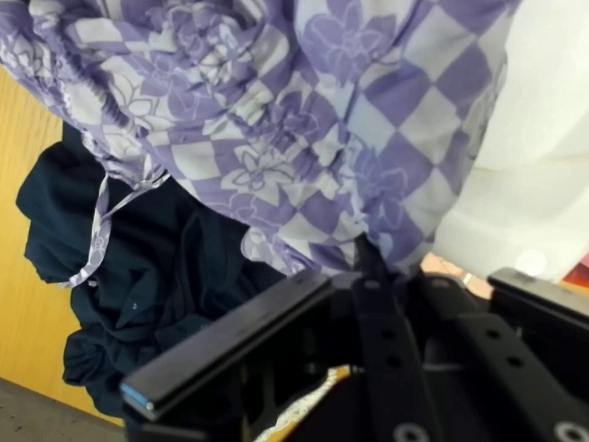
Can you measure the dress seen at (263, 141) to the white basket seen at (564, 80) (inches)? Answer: 5
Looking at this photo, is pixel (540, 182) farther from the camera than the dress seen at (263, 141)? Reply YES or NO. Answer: YES
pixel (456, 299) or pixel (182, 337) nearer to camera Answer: pixel (456, 299)
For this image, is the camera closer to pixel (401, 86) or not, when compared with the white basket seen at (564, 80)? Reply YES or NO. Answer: YES
